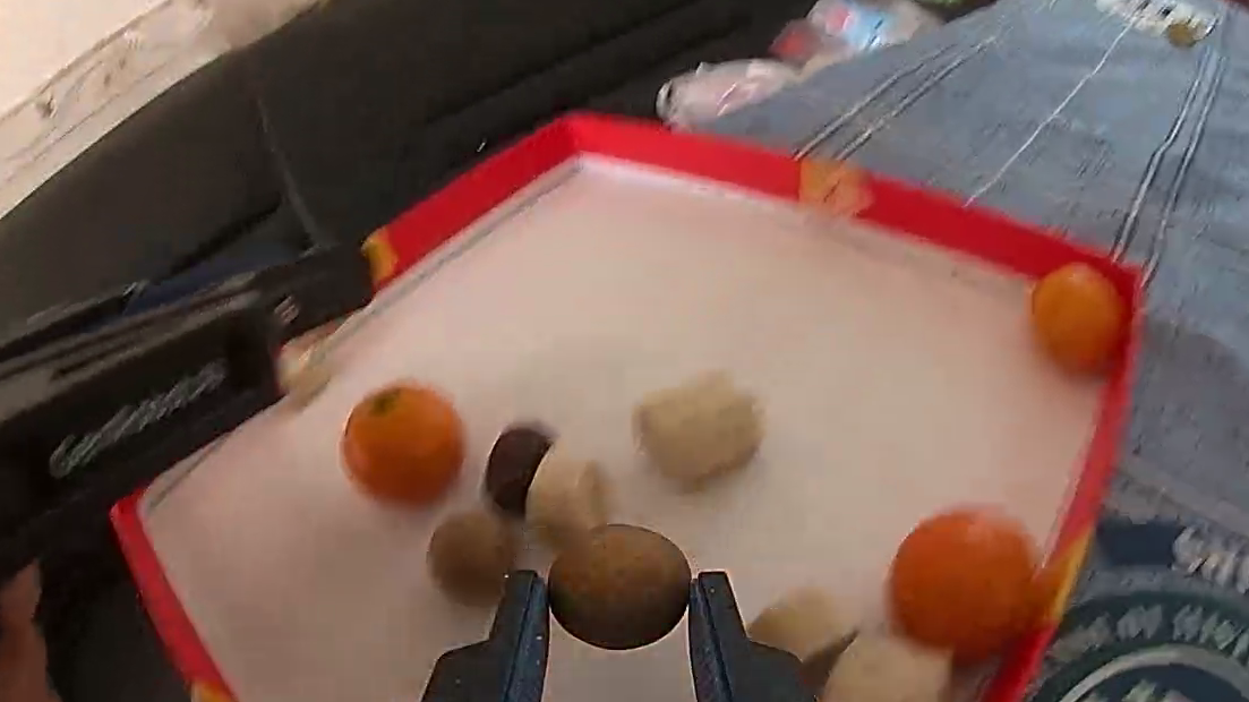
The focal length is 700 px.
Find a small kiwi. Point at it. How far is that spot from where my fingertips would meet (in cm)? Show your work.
Where the fingertips would meet: pixel (622, 602), depth: about 12.9 cm
Small kiwi: pixel (622, 582), depth: about 11.6 cm
Ahead = object depth - fingertip depth = 11.6 - 12.9 = -1.3 cm
Right of the fingertips: about 0.0 cm
Down from the fingertips: about -0.7 cm
Total distance = sqrt(ahead^2 + right^2 + down^2) = sqrt((-1.3)^2 + 0.0^2 + (-0.7)^2) = 1.5 cm
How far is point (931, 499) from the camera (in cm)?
16.5
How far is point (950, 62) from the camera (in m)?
0.36
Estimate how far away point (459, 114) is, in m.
0.86
